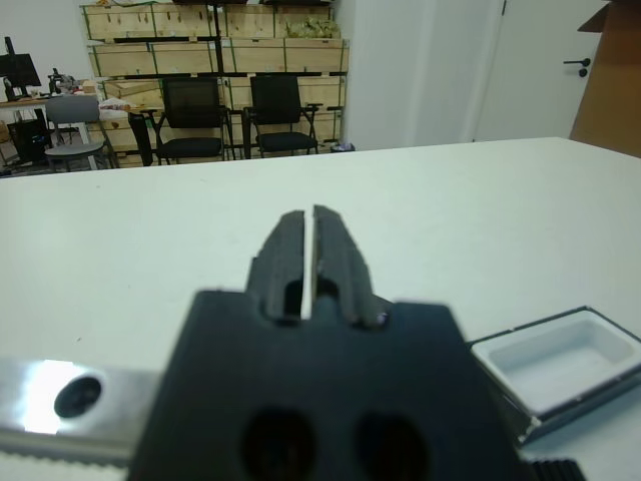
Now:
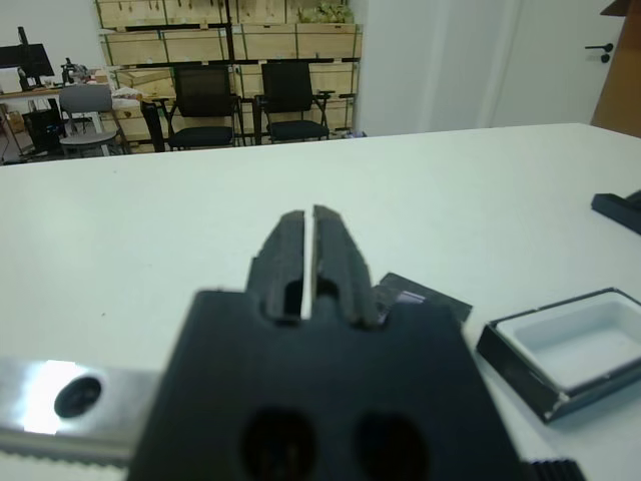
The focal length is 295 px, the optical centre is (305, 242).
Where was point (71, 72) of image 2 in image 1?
[58, 82]
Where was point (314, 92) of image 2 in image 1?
[303, 105]
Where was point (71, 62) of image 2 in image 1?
[58, 73]
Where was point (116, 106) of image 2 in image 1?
[104, 117]
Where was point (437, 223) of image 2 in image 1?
[418, 240]
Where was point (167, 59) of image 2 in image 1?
[156, 71]
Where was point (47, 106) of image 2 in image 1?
[33, 116]
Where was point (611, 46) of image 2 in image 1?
[588, 61]
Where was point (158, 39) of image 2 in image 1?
[147, 51]
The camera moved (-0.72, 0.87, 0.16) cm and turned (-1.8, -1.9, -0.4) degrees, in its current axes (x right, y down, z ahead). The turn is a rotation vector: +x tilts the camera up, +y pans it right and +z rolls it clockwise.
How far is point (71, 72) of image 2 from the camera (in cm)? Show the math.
Match in image 1: (58, 82)
Lens distortion: small
Corrected for the turn = (58, 82) rotated by (1.8, 1.9, 0.4) degrees = (71, 73)
Shift in y = 73 − 72 = 1 px, too small to triangulate
Depth by eye ≈ 260.5 cm
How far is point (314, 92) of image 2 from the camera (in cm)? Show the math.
Match in image 1: (303, 105)
Lens distortion: small
Corrected for the turn = (303, 105) rotated by (1.8, 1.9, 0.4) degrees = (314, 94)
Shift in y = 94 − 92 = 2 px, too small to triangulate
Depth by eye ≈ 258.4 cm
